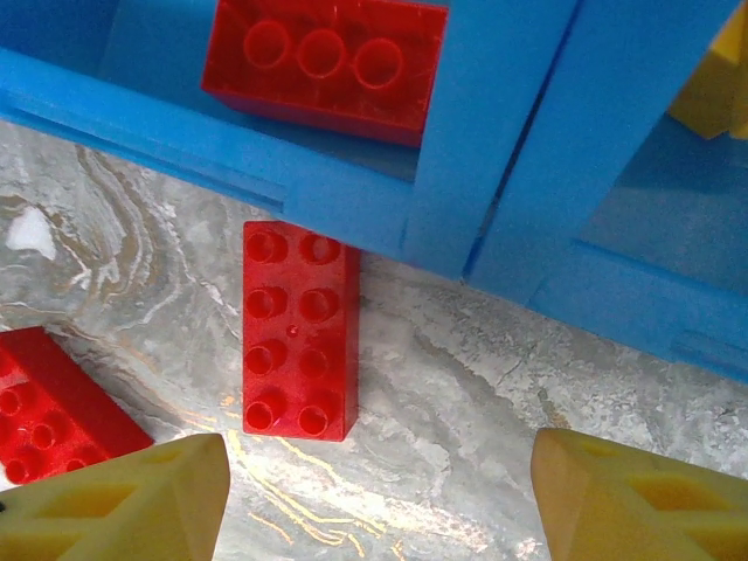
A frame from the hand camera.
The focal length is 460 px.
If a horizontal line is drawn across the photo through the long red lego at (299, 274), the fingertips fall below it.
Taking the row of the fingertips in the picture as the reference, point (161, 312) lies above it.
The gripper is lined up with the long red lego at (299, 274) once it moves 1 inch left and 1 inch up.
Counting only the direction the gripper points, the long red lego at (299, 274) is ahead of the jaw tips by 2 inches.
